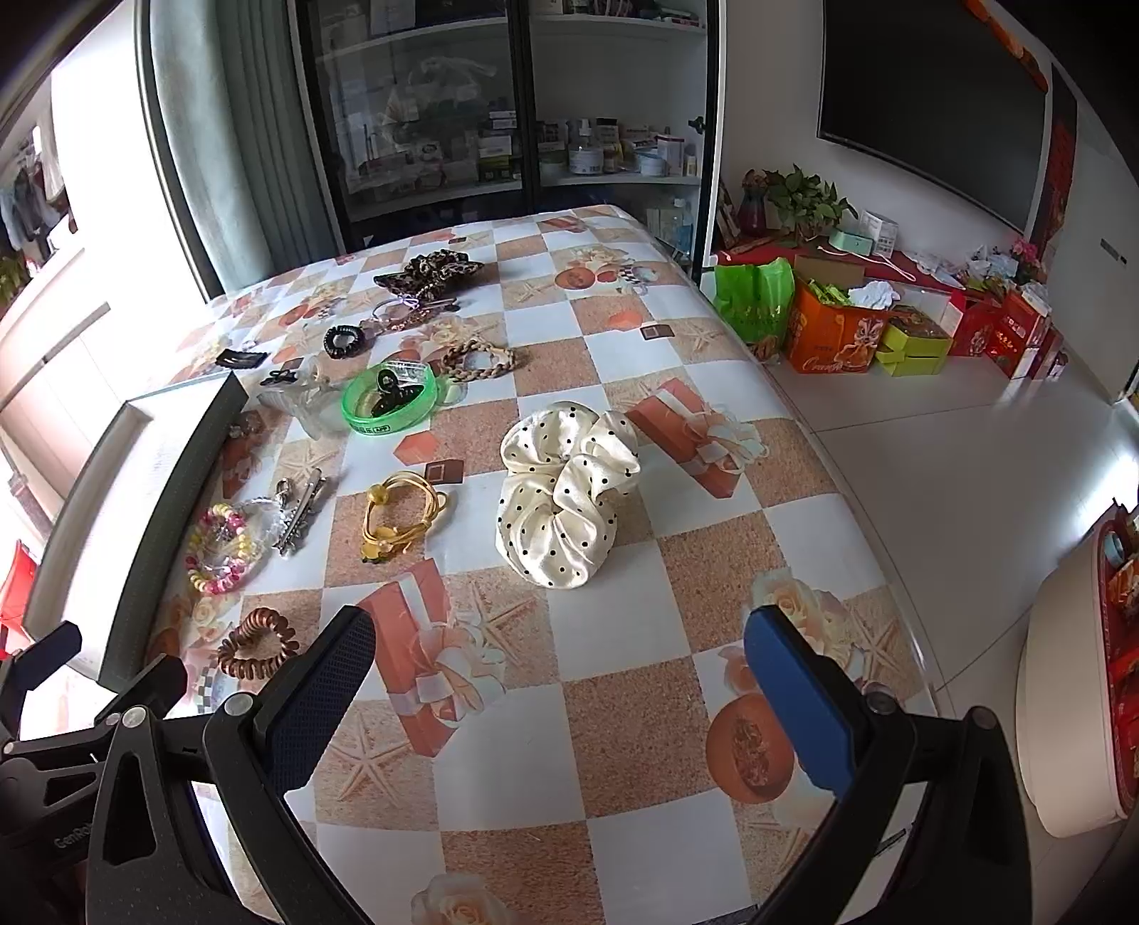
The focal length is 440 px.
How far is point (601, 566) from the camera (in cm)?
22.2
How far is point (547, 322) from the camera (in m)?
0.37
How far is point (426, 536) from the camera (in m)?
0.24
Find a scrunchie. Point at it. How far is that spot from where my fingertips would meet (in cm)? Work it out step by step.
Where the fingertips would meet: at (561, 605), depth ~ 12.9 cm
Scrunchie: at (567, 457), depth ~ 22.9 cm
Forward = object depth - fingertip depth = 22.9 - 12.9 = 10.0 cm
Right of the fingertips ~ 0.4 cm
Down from the fingertips ~ -5.1 cm
Total distance = sqrt(forward**2 + right**2 + down**2) = sqrt(10.0**2 + 0.4**2 + (-5.1)**2) = 11.2 cm
